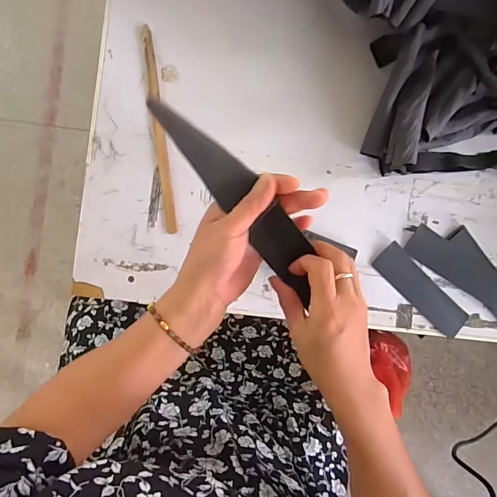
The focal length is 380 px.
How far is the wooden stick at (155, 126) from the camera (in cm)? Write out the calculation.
Edge pixels: (144, 23), (172, 234)
True span ≈ 27.2 cm
Span in pixels = √((172 − 144)² + (234 − 23)²) = 213 px
Depth = focal length × true span / span in pixels = 380 × 27.2 / 213 = 48.5 cm
